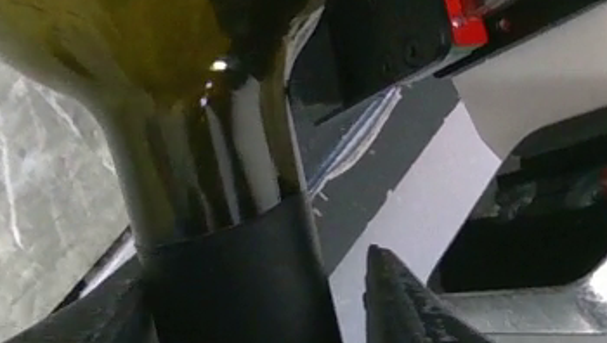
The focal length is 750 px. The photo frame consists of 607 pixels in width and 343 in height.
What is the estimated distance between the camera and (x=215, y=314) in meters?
0.112

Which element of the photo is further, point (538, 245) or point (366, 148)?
point (366, 148)

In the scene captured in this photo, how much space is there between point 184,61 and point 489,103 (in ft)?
0.237

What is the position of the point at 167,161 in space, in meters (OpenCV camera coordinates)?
(-0.020, -0.001, 0.110)

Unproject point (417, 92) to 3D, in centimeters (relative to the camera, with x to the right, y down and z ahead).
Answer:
(6.0, -4.2, 39.8)

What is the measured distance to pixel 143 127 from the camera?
0.109 m

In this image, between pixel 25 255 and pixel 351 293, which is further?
pixel 351 293

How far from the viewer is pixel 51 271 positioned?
0.273 metres

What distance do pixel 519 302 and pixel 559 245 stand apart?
1.0 centimetres

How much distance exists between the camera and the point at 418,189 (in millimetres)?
429

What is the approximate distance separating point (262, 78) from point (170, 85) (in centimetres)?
1.5

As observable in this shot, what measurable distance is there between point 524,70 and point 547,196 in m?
0.031

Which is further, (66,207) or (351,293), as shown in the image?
(351,293)

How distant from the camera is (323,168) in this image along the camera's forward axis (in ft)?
1.170

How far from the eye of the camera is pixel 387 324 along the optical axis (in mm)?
111

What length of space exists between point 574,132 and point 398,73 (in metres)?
0.039

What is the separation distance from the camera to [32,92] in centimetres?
24.6

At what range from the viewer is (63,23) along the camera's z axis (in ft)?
0.328

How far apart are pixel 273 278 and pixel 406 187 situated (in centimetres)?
31.3

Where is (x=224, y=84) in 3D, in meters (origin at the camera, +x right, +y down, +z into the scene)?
(-0.011, -0.013, 0.109)

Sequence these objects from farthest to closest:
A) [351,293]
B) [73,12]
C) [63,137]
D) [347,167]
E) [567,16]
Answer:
[351,293]
[347,167]
[63,137]
[567,16]
[73,12]

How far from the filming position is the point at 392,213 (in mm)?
417

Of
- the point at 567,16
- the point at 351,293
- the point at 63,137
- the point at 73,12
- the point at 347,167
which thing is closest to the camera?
the point at 73,12
